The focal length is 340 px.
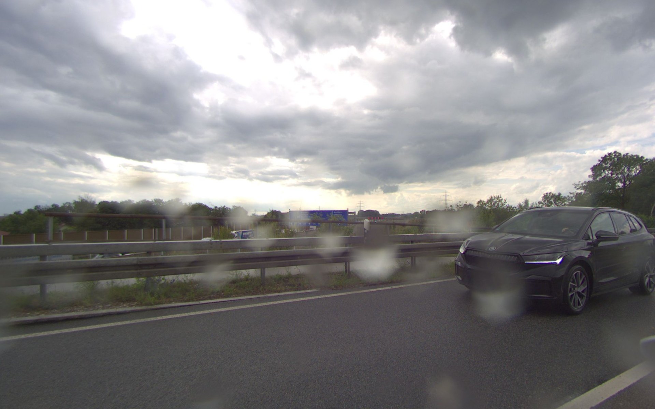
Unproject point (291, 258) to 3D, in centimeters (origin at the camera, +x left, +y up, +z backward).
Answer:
(76, -98, -660)

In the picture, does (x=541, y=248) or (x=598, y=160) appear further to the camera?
(x=598, y=160)

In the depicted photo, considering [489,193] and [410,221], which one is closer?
[410,221]

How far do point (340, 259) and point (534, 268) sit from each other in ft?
11.8

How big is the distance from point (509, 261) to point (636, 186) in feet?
205

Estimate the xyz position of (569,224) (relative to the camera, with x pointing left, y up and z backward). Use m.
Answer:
(-5.50, -0.39, -7.70)

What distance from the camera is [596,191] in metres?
56.1

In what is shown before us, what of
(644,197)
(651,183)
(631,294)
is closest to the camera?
(631,294)

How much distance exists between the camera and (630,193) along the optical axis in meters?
51.1

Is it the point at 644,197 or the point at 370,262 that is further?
the point at 644,197

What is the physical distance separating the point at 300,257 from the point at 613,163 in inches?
2535

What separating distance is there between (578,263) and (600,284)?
0.52 metres

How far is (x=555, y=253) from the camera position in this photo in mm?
5643

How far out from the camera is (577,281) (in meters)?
5.38

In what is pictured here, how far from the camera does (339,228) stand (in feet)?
39.4

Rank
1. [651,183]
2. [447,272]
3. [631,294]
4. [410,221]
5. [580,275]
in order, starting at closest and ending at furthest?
[580,275] < [631,294] < [447,272] < [410,221] < [651,183]

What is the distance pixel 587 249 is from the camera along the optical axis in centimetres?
547

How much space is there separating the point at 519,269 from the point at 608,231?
170cm

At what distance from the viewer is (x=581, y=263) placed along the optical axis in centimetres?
545

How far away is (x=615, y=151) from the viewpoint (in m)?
54.7

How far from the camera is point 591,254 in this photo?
18.2ft

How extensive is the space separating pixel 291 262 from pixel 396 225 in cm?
836

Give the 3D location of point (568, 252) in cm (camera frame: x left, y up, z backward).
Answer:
(-398, -72, -559)
